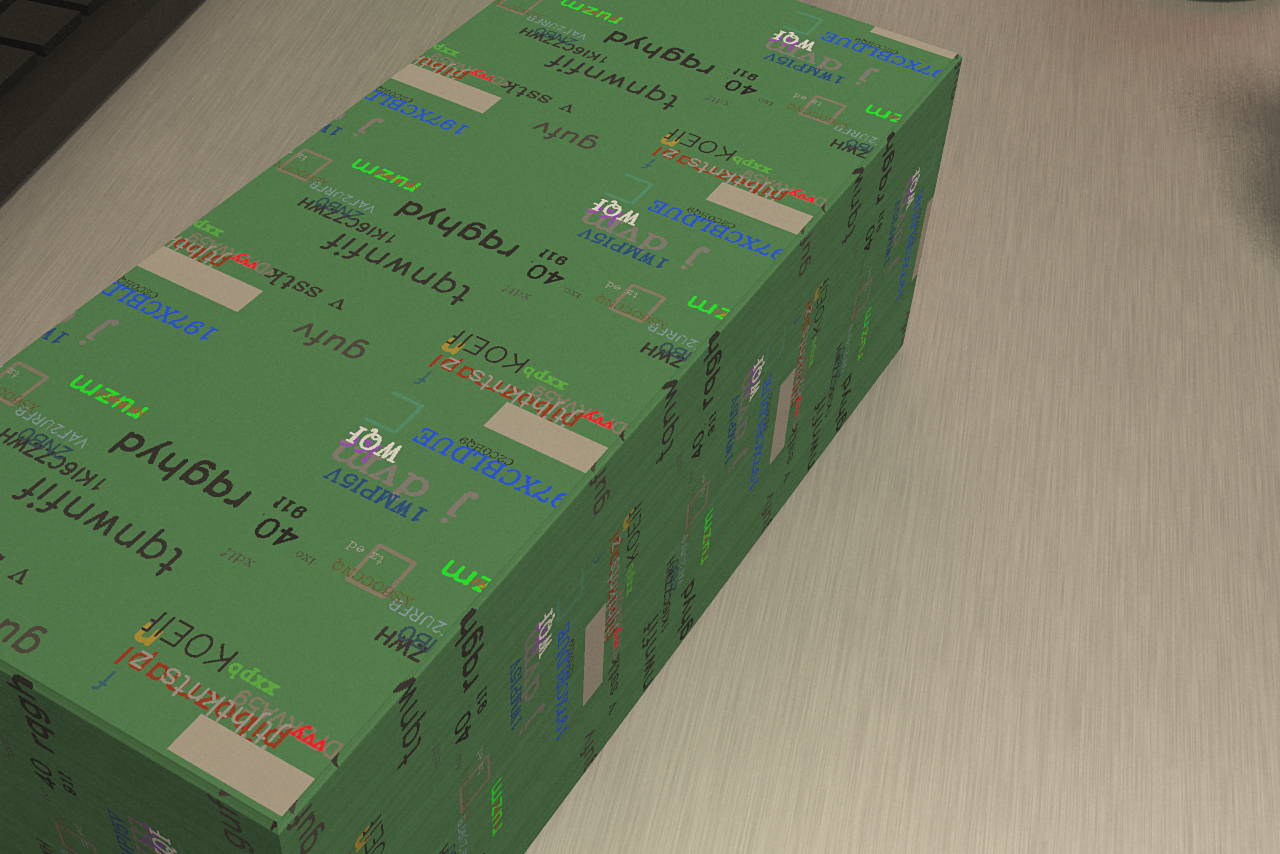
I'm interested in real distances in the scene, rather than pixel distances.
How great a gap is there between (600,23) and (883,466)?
9.7 cm

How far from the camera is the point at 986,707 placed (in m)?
0.274

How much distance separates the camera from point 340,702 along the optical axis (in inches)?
7.29

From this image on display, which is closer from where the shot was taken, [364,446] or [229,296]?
[364,446]

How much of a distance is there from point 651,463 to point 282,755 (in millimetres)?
72

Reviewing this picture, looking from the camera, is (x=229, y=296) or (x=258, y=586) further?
(x=229, y=296)

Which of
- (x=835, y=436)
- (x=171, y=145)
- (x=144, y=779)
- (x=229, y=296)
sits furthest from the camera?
(x=171, y=145)

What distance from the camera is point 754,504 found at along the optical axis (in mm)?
286

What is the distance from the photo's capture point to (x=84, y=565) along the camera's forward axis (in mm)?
198

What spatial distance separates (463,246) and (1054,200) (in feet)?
0.595

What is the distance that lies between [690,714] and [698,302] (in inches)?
2.85

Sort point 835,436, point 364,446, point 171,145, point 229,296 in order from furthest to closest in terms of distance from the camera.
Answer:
point 171,145 > point 835,436 > point 229,296 > point 364,446

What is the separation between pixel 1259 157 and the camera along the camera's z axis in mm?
394

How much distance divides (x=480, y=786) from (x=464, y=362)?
5.7 cm

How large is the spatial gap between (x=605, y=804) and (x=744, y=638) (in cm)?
4.1

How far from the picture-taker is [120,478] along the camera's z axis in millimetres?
208

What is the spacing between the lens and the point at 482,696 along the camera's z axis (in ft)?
0.687

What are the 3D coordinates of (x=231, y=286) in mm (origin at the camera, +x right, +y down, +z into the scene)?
(-58, -20, 236)

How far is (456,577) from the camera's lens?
0.653ft

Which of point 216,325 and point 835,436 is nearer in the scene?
point 216,325

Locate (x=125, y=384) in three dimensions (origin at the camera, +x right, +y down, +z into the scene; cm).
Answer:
(-6.8, -0.6, 22.1)

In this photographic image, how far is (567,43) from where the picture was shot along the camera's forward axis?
28.7 centimetres

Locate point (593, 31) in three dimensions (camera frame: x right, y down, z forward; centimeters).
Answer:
(-0.8, -6.9, 29.0)
